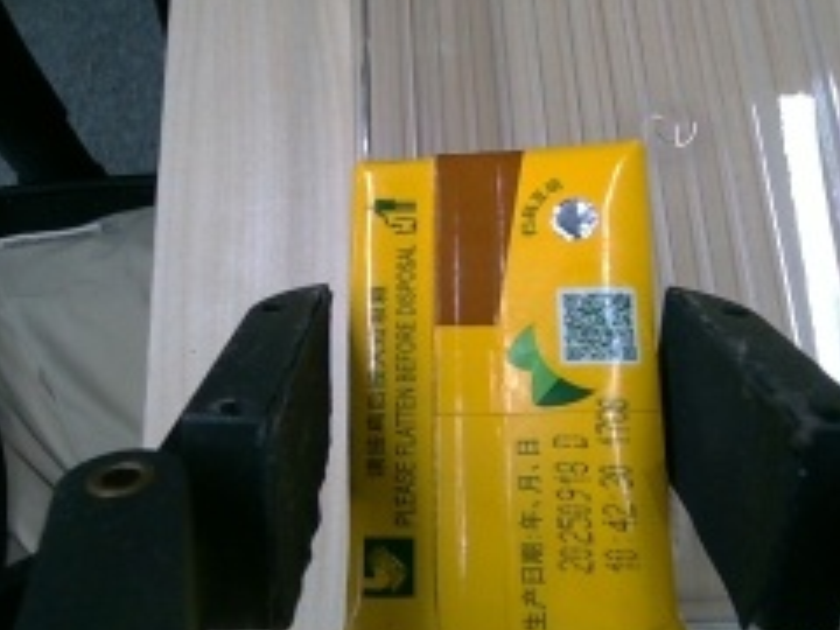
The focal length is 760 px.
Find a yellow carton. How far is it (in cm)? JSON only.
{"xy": [509, 558], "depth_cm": 7.6}
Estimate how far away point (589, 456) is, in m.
0.076
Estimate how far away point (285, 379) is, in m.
0.078
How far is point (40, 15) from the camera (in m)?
1.054
